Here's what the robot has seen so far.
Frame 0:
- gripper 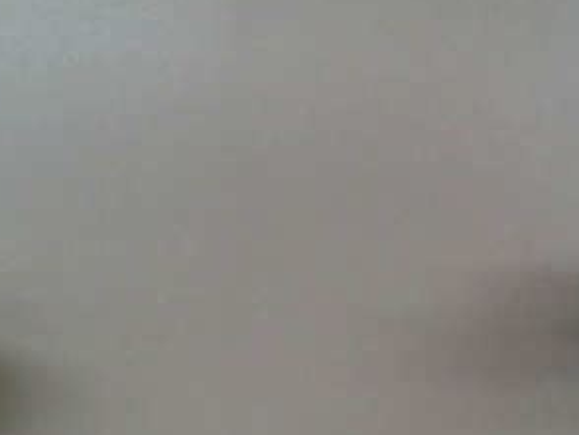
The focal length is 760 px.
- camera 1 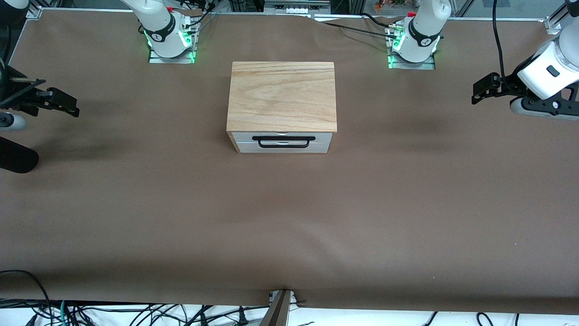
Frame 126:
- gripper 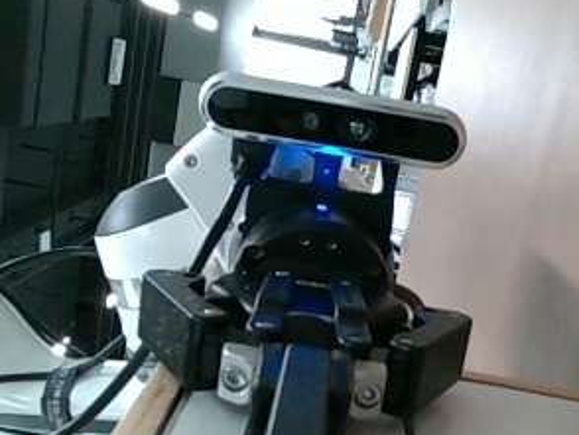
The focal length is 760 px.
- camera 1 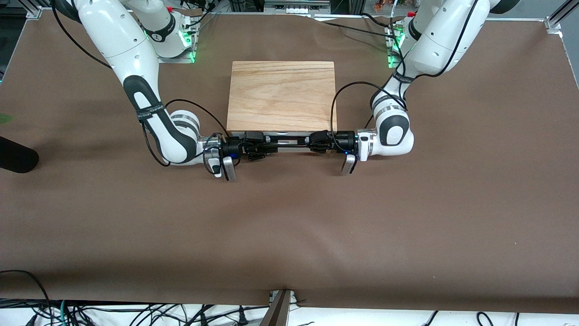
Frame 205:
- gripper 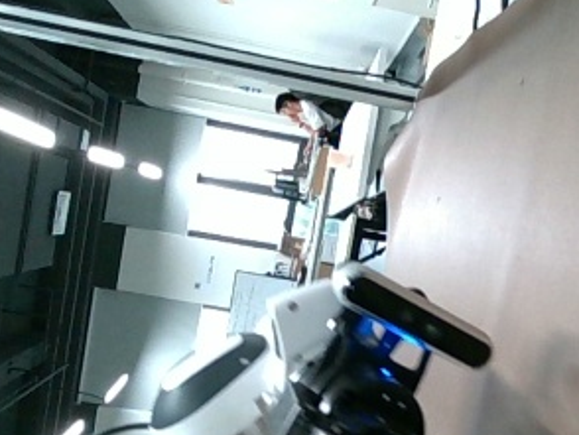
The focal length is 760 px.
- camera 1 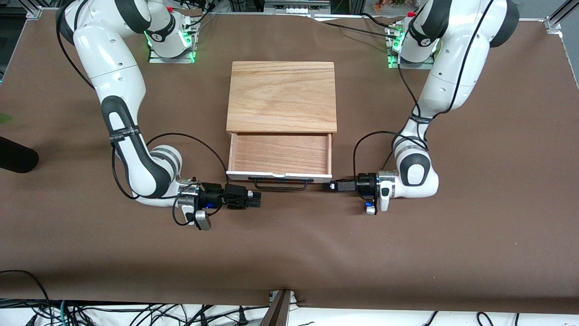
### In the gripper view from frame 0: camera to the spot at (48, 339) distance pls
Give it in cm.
Estimated at 60.2 centimetres.

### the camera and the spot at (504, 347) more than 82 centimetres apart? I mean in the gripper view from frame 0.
Nope

